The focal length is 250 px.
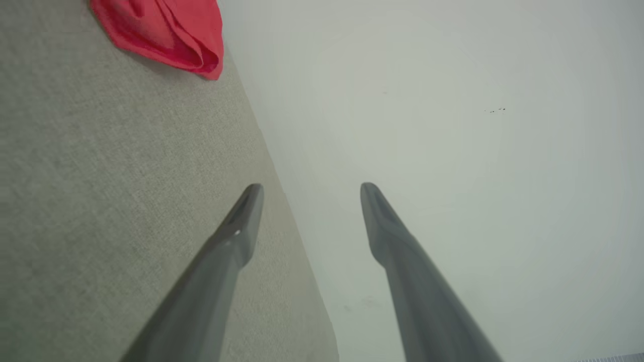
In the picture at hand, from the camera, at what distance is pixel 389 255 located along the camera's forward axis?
7.8cm

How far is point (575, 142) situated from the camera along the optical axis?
1.931 feet

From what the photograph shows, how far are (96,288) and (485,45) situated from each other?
2.334 feet

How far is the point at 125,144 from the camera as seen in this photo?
161mm

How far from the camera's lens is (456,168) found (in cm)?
64.9

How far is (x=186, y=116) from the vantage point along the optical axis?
22.5 cm

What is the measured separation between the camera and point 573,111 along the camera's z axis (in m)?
0.557

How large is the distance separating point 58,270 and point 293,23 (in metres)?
0.560

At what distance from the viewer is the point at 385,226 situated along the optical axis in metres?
0.082

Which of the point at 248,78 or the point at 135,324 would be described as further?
the point at 248,78

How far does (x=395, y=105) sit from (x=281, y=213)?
38.0cm

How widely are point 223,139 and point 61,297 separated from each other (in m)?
0.197

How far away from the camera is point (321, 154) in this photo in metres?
0.650

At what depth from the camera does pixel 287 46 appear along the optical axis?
546mm

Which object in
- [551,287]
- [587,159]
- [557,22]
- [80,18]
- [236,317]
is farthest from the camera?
[551,287]

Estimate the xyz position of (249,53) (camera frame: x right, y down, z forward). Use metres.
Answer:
(-0.161, -0.274, 0.556)

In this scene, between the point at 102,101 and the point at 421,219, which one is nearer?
the point at 102,101

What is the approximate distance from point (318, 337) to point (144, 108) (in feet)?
1.559

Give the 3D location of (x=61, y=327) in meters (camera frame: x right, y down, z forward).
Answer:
(-0.127, 0.075, 0.111)

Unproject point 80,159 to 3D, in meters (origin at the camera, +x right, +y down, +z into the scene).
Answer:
(-0.135, -0.008, 0.133)

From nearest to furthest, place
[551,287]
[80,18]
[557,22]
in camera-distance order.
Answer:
[80,18] < [557,22] < [551,287]

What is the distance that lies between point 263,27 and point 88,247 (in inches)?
21.29

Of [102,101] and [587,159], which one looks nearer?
[102,101]
